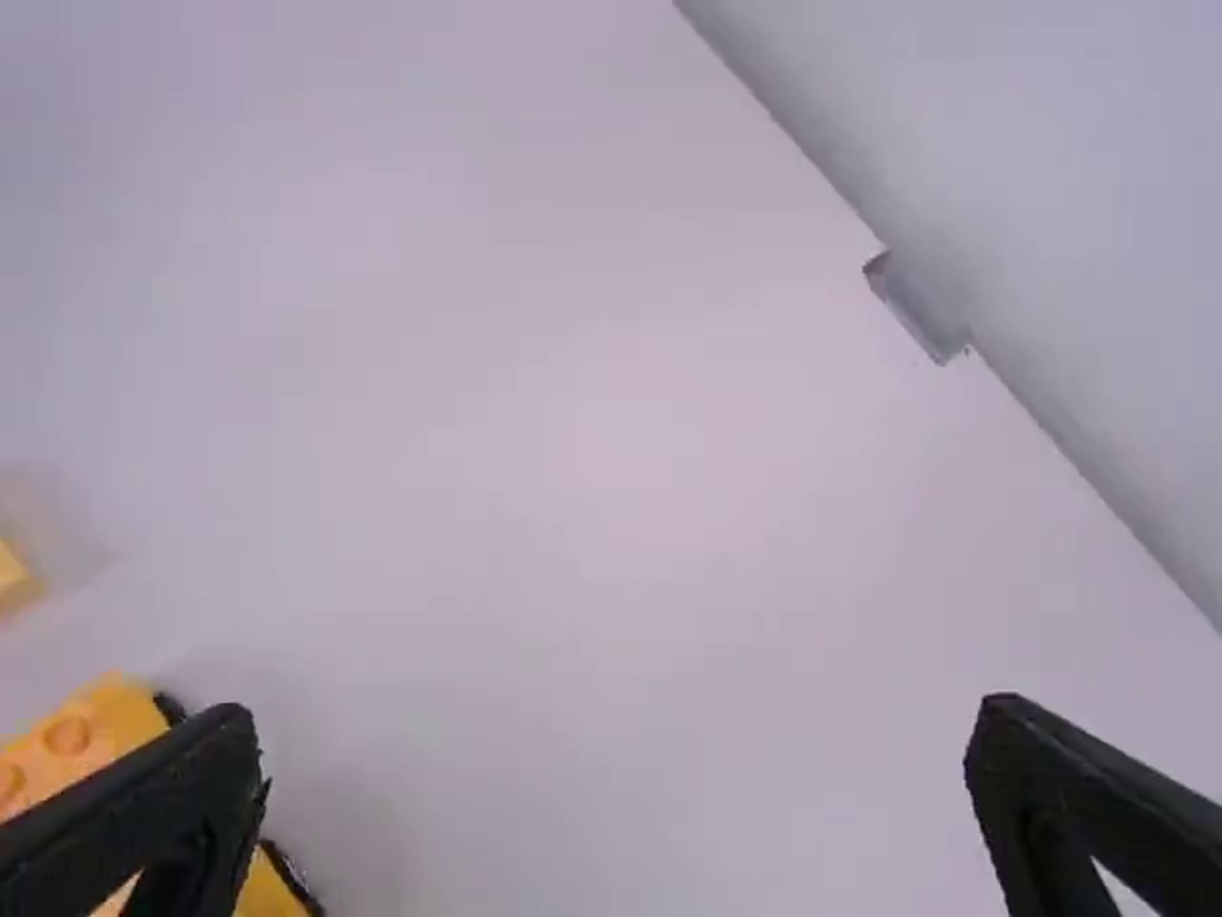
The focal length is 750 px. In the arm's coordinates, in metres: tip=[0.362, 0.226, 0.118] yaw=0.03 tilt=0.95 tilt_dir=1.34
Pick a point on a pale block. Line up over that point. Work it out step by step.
Pale block: pixel (18, 575)
Spot straight below the gripper: (447, 792)
Gap right in the image ≈ -0.121 m
Gap up in the image ≈ 0.050 m
Image right, in the arm's axes = (cos(yaw), sin(yaw)) = (cos(0.03), sin(0.03)) = (1.000, 0.030)
Image up, in the arm's axes = (-sin(yaw), cos(yaw)) = (-0.030, 1.000)
Move = gap right × image right + gap up × image up = -0.121 × (1.000, 0.030) + 0.050 × (-0.030, 1.000) = (-0.122, 0.046) m
Goal = tip + move = (0.362, 0.226) + (-0.122, 0.046) = (0.240, 0.272) m
Distance to move = √((-0.122)² + 0.046²) = 0.130 m
Lined up already (within 0.02 m)? 0.130 ≥ 0.02, so no
